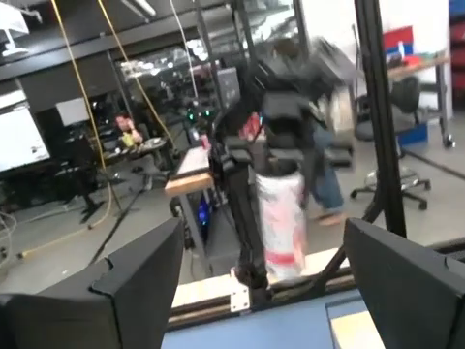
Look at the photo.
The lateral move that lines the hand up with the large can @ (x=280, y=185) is 56 mm to the right.
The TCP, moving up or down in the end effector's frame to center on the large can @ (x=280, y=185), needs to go 114 mm down.
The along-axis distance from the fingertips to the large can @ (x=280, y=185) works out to 339 mm.
